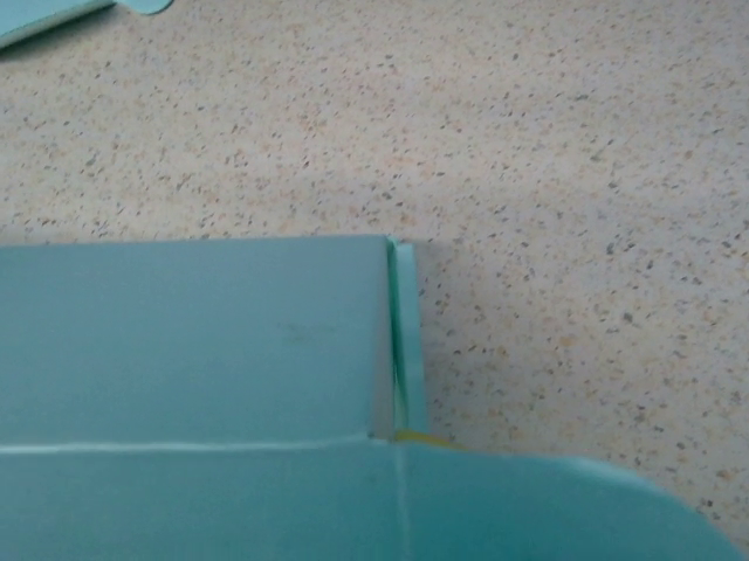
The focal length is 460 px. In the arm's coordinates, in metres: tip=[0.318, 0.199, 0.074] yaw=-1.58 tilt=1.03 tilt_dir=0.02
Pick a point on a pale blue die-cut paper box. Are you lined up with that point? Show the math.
Pale blue die-cut paper box: pixel (25, 18)
Spot straight below the gripper: (392, 500)
Gap right in the image ~ -0.233 m
Gap up in the image ~ 0.286 m
Image right, in the arm's axes = (cos(yaw), sin(yaw)) = (cos(-1.58), sin(-1.58)) = (-0.009, -1.000)
Image up, in the arm's axes = (-sin(yaw), cos(yaw)) = (1.000, -0.009)
Move = gap right * image right + gap up * image up = -0.233 * (-0.009, -1.000) + 0.286 * (1.000, -0.009) = (0.288, 0.230) m
New position = tip + move = (0.318, 0.199) + (0.288, 0.230) = (0.606, 0.429) m
Distance to move = sqrt(0.288**2 + 0.230**2) = 0.369 m
Lined up (within 0.02 m)? 0.369 >= 0.02, so no
